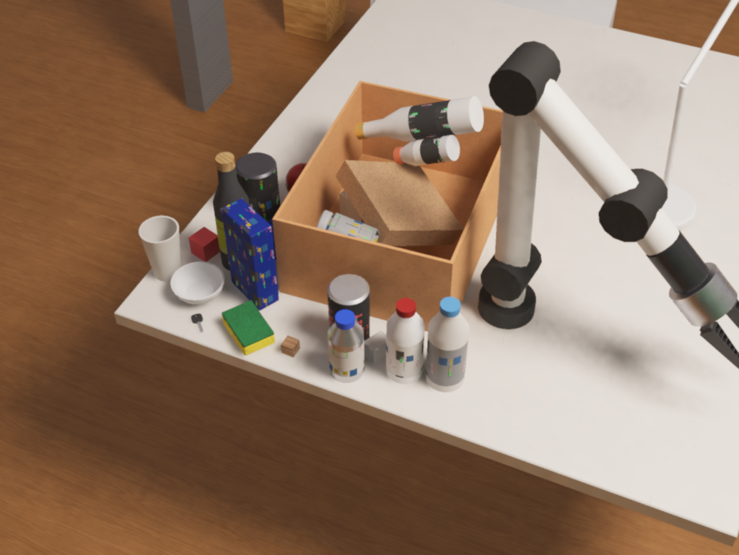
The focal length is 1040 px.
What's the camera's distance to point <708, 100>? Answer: 2.16m
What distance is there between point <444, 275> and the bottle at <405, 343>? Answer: 0.13m
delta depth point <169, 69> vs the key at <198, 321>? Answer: 1.56m
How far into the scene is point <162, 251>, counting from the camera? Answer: 1.74m
